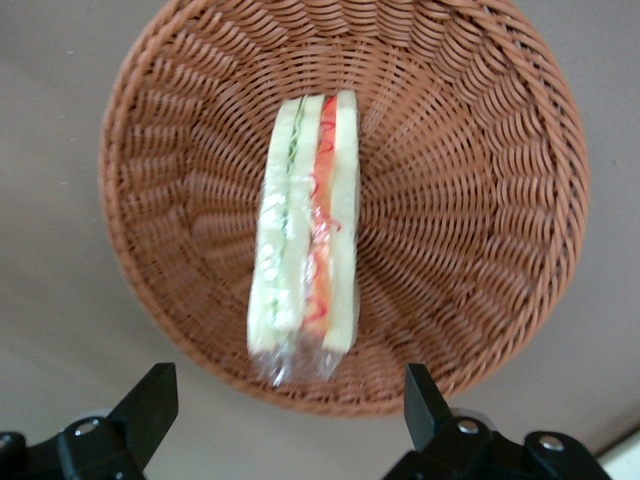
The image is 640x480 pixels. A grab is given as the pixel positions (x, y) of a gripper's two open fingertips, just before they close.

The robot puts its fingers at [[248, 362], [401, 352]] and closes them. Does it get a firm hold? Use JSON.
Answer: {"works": false, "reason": "slips"}

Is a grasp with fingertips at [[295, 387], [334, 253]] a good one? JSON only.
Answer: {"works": false, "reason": "slips"}

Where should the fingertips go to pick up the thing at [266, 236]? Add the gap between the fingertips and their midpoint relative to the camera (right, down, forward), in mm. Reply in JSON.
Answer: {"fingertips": [[226, 249], [390, 289]], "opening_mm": 86, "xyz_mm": [-8, 12, 197]}

